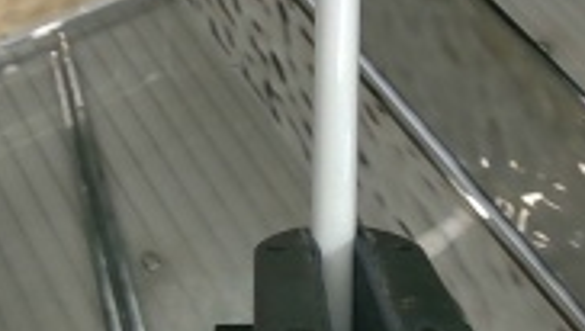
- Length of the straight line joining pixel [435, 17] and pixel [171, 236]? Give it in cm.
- 12.8 cm
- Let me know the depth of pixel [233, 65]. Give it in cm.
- 31.0 cm
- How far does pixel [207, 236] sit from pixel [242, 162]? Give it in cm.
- 3.6 cm
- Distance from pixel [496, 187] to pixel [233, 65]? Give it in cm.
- 12.3 cm
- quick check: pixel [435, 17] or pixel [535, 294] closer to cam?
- Pixel [535, 294]
